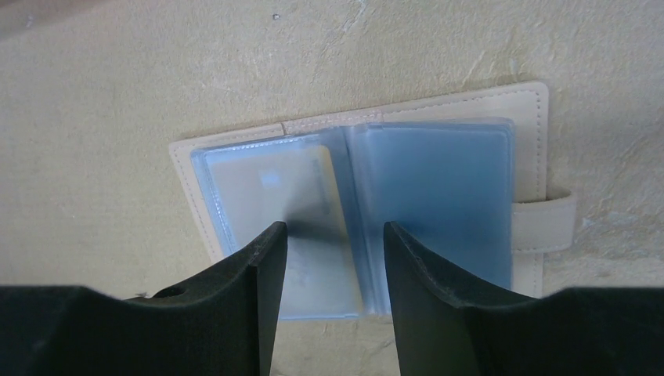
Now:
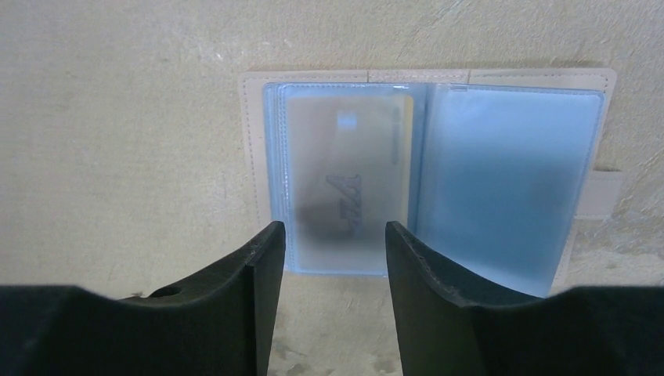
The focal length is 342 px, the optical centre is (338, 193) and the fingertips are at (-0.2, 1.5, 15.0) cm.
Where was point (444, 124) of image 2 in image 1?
[366, 167]
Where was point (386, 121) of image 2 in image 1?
[307, 173]
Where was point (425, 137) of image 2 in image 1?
[354, 176]
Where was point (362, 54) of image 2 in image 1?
[273, 107]
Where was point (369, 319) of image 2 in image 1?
[348, 343]
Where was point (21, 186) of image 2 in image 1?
[23, 241]
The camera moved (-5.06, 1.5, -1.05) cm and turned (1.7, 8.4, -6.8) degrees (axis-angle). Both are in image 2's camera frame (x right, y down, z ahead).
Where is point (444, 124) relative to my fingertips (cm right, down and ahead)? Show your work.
Match in image 1: (366, 167)
Lens distortion: small
With the camera's turn undone = (366, 167) rotated by (-1.7, -8.4, 6.8) degrees = (318, 178)
Shift in x = 318 − 444 = -126 px
Pixels from centre = 318 − 338 = -20 px
Depth = (focal length × move right − pixels from centre × move ahead) / shift = (342 × (-5.06) − (-20) × (-1.05)) / (-126) = (-1730.52 − 21) / (-126) = -1751.52 / (-126) = 13.9 cm
Right of the camera = (x − centre x) × depth / focal length = (444 − 338) × 13.9 / 342 = 4.3 cm
Down from the camera = (y − centre y) × depth / focal length = (124 − 193) × 13.9 / 342 = -2.8 cm
Offset = (right, down, depth) − fingertips = (4.3, -2.8, 13.9) − (-0.2, 1.5, 15.0) = (4.5, -4.3, -1.1) cm
Between the fingers? no
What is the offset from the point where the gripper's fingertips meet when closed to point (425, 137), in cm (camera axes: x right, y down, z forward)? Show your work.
Match in image 1: (354, 176)
Lens distortion: small
With the camera's turn undone = (354, 176) rotated by (-1.7, -8.4, 6.8) degrees = (305, 185)
Shift in x = 305 − 425 = -120 px
Pixels from centre = 305 − 338 = -33 px
Depth = (focal length × move right − pixels from centre × move ahead) / shift = (342 × (-5.06) − (-33) × (-1.05)) / (-120) = (-1730.52 − 34.65) / (-120) = -1765.17 / (-120) = 14.7 cm
Right of the camera = (x − centre x) × depth / focal length = (425 − 338) × 14.7 / 342 = 3.7 cm
Down from the camera = (y − centre y) × depth / focal length = (137 − 193) × 14.7 / 342 = -2.4 cm
Offset = (right, down, depth) − fingertips = (3.7, -2.4, 14.7) − (-0.2, 1.5, 15.0) = (3.9, -3.9, -0.3) cm
Between the fingers? no
